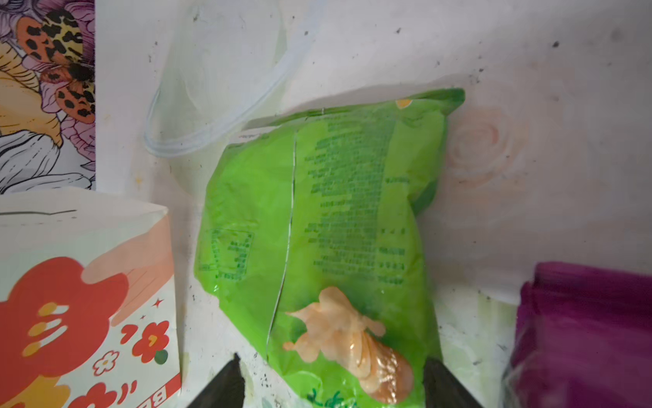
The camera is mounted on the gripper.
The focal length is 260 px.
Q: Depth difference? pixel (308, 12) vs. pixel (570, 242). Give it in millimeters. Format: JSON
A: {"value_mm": 89}
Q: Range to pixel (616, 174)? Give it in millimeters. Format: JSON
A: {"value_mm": 107}
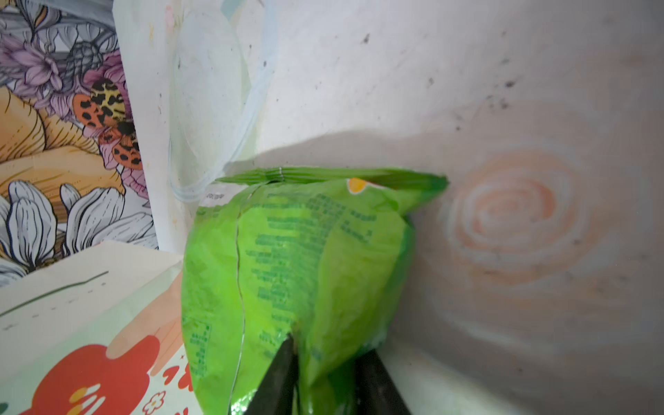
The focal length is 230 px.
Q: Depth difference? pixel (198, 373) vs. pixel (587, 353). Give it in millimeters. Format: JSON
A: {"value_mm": 59}
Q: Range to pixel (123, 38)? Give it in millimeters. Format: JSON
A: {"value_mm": 369}
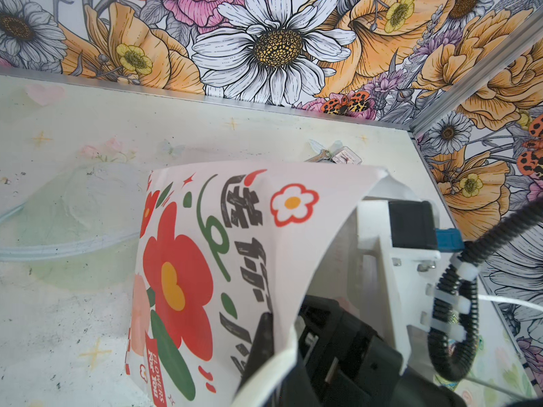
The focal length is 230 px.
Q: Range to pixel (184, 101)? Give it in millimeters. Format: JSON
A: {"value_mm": 501}
